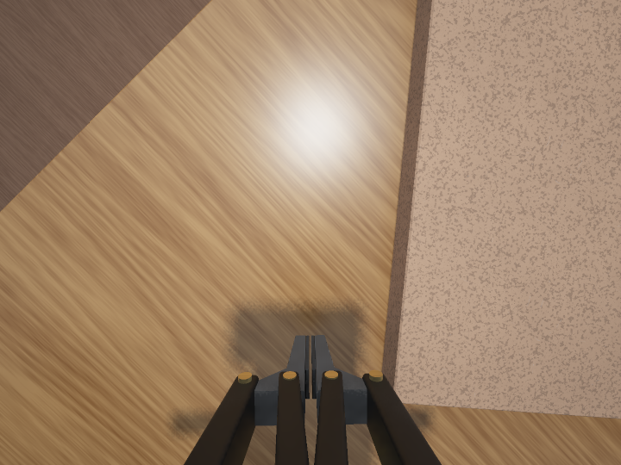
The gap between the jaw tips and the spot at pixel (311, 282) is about 3.3 cm.
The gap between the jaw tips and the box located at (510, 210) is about 11.4 cm.
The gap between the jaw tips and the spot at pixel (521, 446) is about 13.9 cm.
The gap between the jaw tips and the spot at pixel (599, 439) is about 17.8 cm.
